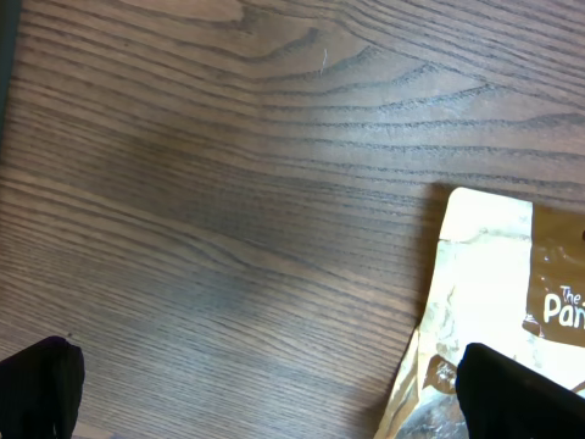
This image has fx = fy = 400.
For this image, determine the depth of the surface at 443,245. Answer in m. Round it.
0.21 m from the camera.
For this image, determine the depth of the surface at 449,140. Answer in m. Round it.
0.22 m from the camera.
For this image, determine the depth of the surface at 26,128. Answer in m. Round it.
0.22 m from the camera.
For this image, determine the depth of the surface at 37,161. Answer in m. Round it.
0.22 m from the camera.
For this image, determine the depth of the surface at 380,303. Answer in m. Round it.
0.24 m from the camera.
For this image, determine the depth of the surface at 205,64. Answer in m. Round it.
0.21 m from the camera.
